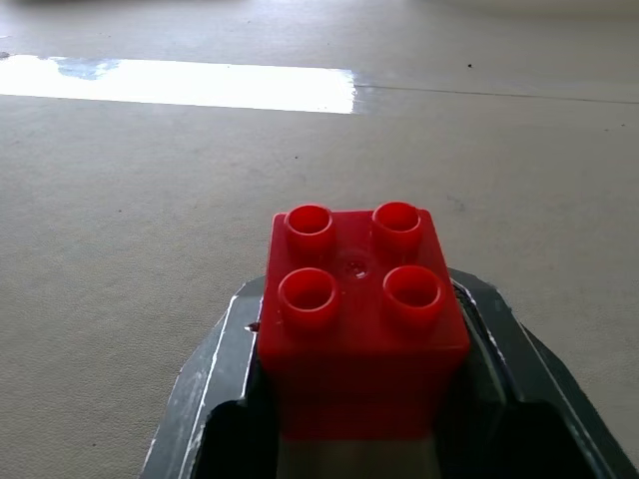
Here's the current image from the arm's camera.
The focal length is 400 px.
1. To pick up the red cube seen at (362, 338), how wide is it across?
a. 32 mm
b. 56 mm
a
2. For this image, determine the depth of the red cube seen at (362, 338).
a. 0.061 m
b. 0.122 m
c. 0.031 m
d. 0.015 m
a
